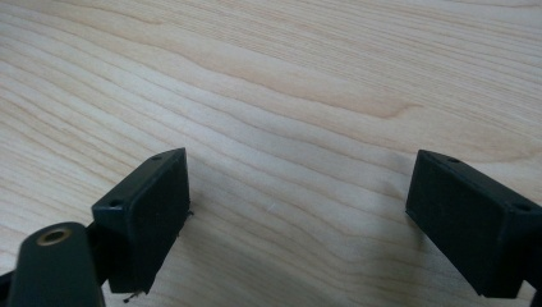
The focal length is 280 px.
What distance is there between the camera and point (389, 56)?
0.451 ft

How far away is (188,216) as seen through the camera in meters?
0.103

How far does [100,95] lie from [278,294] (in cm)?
11.6

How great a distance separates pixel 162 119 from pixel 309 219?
0.249 ft

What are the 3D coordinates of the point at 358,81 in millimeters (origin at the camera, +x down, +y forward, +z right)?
(-34, 131, 41)

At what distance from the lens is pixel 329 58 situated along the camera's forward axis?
13.7cm

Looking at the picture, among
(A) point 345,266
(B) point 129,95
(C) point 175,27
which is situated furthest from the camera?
(C) point 175,27

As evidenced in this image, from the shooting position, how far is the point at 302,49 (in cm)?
14.0

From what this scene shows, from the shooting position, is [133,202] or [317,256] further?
[317,256]

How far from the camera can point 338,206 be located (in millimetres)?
103

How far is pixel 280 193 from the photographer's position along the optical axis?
0.347ft

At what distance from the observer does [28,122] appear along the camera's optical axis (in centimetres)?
12.3

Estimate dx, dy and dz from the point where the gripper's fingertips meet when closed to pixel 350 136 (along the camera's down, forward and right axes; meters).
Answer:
(-0.014, 0.005, 0.025)

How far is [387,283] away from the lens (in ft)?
0.299

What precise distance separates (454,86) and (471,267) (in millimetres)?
93

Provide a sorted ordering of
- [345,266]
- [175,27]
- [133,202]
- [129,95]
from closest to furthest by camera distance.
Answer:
[133,202], [345,266], [129,95], [175,27]

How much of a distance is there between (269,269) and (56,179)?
0.090m

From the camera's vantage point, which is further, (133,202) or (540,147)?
(540,147)

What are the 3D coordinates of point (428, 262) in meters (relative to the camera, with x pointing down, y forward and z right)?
(0.037, 0.094, 0.054)

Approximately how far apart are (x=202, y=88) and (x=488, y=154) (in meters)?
0.126

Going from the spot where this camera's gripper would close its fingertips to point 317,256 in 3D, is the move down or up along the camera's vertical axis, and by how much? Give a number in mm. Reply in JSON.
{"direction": "down", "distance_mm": 29}

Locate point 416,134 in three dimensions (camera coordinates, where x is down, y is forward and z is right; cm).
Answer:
(-0.8, 11.7, 6.1)

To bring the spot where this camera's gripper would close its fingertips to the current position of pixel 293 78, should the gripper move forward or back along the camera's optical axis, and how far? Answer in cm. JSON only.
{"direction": "forward", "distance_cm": 1.9}

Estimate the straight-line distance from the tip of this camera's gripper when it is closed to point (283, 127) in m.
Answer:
0.019

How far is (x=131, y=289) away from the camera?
0.202ft

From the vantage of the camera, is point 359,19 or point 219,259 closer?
point 219,259

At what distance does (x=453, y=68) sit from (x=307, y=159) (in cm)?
8.8
